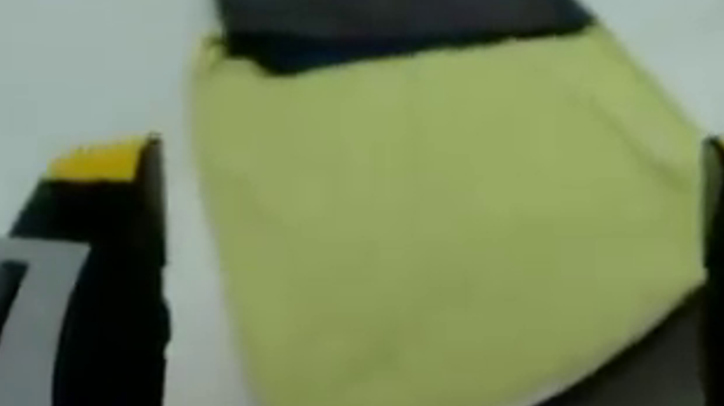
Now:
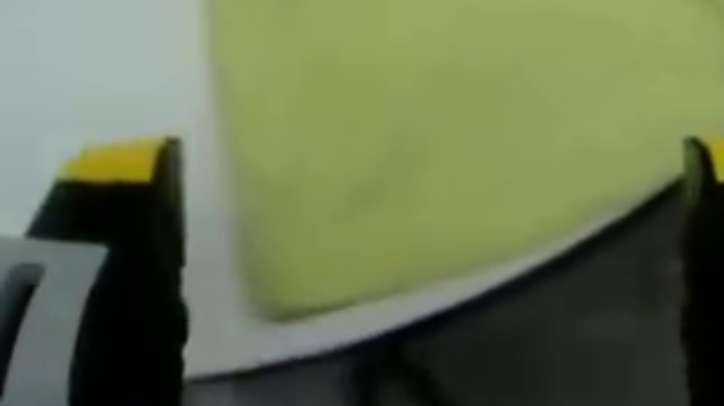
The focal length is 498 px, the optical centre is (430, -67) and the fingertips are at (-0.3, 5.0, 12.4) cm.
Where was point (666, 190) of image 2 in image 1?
[632, 347]
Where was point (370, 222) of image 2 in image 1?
[363, 389]
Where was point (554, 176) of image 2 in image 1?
[522, 346]
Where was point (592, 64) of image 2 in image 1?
[550, 252]
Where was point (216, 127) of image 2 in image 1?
[226, 321]
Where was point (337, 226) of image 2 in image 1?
[335, 392]
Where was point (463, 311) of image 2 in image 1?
out of view
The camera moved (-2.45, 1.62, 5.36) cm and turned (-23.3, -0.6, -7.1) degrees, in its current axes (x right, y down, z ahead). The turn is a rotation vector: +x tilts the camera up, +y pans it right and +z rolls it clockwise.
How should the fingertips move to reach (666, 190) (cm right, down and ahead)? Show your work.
Same point in image 1: (632, 347)
Lens distortion: too large to triangulate
Depth: about 20.1 cm
Right of the camera: about 11.7 cm
Down from the camera: about 12.7 cm
From the fingertips = (right, down, depth) - fingertips = (11.7, 12.7, 20.1) - (-0.3, 5.0, 12.4) = (12.0, 7.7, 7.7) cm
Between the fingers? no
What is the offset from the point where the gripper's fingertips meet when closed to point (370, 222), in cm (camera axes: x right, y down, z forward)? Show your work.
Same point in image 1: (363, 389)
Lens distortion: too large to triangulate
Depth: about 14.7 cm
Right of the camera: about -2.0 cm
Down from the camera: about 9.8 cm
From the fingertips = (right, down, depth) - fingertips = (-2.0, 9.8, 14.7) - (-0.3, 5.0, 12.4) = (-1.7, 4.8, 2.3) cm
Between the fingers? no
